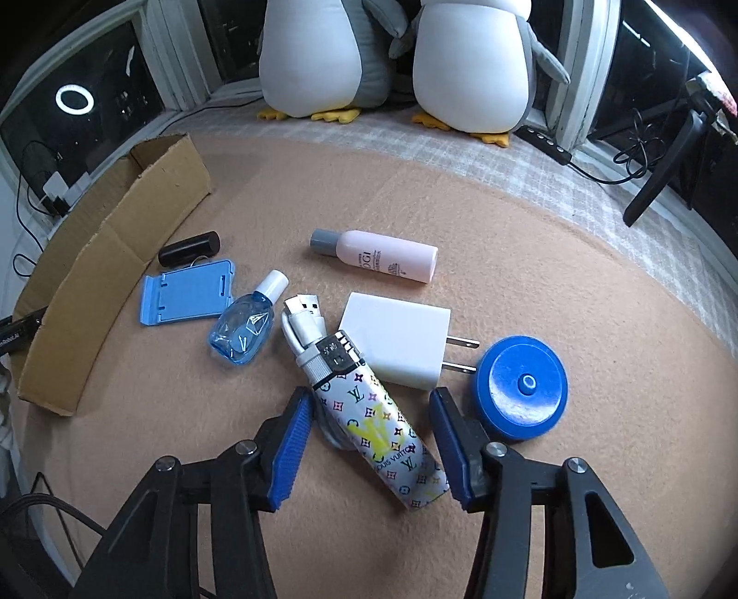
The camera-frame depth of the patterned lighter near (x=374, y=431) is 10 cm.
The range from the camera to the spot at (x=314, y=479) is 11 cm.
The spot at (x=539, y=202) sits 19 cm from the camera.
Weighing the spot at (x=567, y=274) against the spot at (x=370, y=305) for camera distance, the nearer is the spot at (x=370, y=305).
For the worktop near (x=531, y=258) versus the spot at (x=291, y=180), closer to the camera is the worktop near (x=531, y=258).
